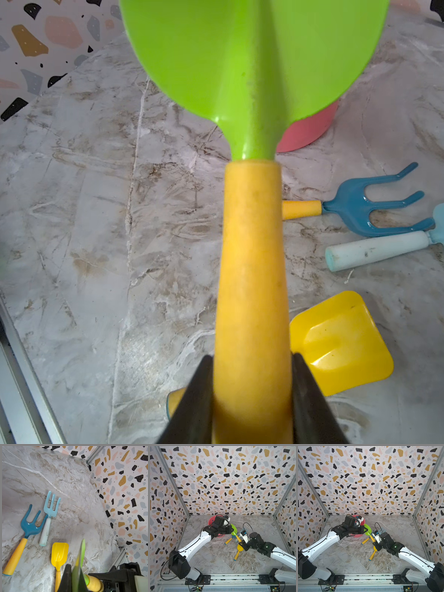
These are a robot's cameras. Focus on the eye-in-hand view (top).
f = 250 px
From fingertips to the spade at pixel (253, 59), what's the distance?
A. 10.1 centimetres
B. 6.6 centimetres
A. 10.1 centimetres
